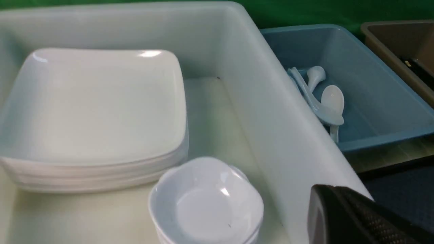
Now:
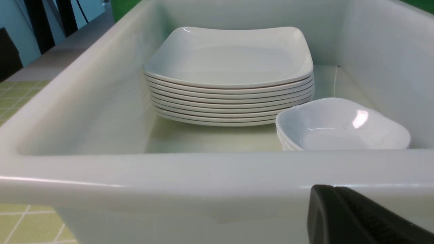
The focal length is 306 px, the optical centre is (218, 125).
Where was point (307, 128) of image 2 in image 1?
[180, 193]
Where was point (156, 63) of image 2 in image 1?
[7, 120]
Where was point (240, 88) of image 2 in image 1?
[110, 163]
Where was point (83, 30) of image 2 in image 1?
out of view
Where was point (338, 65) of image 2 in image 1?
[218, 76]
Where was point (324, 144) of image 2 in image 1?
[195, 211]
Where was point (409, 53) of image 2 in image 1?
[270, 108]
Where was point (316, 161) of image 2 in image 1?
out of view
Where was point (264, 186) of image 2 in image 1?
out of view
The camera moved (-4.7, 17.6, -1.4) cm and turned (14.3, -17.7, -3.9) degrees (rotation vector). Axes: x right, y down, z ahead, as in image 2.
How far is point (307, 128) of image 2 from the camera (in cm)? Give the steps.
Match in image 1: (180, 193)
Lens distortion: small
Corrected for the turn = (180, 193) rotated by (-14.3, 17.7, 3.9) degrees = (269, 281)
Shift in y = 281 − 128 = 153 px
Pixels from centre = 281 − 125 = 156 px
Depth = (focal length × move down − pixels from centre × move ahead) / shift = (306 × 17.6 − 156 × (-1.4)) / 153 = (5385.6 − (-218.4)) / 153 = 5604 / 153 = 36.6 cm
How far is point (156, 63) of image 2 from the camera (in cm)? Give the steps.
Match in image 1: (7, 120)
Lens distortion: small
Corrected for the turn = (7, 120) rotated by (-14.3, 17.7, 3.9) degrees = (121, 184)
Shift in y = 184 − 63 = 121 px
Pixels from centre = 184 − 125 = 59 px
Depth = (focal length × move down − pixels from centre × move ahead) / shift = (306 × 17.6 − 59 × (-1.4)) / 121 = (5385.6 − (-82.6)) / 121 = 5468.2 / 121 = 45.2 cm
